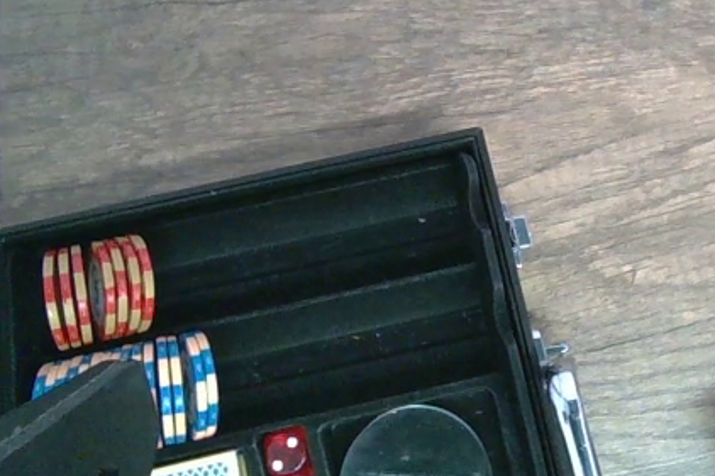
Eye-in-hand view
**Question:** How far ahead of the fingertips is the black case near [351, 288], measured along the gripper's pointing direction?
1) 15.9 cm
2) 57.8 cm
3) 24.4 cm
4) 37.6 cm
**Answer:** 1

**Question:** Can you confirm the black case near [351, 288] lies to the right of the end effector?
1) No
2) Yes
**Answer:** 1

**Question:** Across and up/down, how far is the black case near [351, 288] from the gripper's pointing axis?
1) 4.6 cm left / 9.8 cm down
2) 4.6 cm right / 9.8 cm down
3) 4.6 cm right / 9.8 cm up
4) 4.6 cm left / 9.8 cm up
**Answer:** 1

